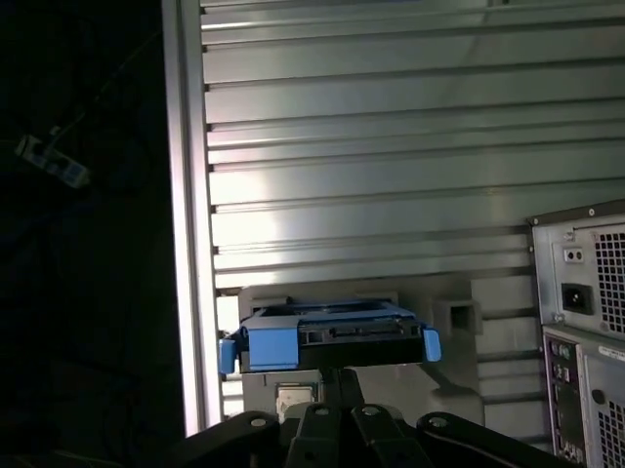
Between the disk at <337, 334> and the pale grey holder at <448, 316>, the object deeper in the scene is the pale grey holder.
Between the surface at <571, 303> and the surface at <51, 381>, the object deeper in the scene is the surface at <51, 381>.
Between the surface at <458, 124> and the surface at <84, 179>, the object deeper in the scene is the surface at <84, 179>.
The surface at <51, 381> and the pale grey holder at <448, 316> are 129.1 centimetres apart.
The straight-line distance between the disk at <337, 334> and the surface at <458, 124> is 26.4 centimetres.
The camera is separated from the surface at <329, 117> by 37.3 centimetres.
The segment joining the surface at <329, 117> and the surface at <571, 303> has a length of 27.3 centimetres.
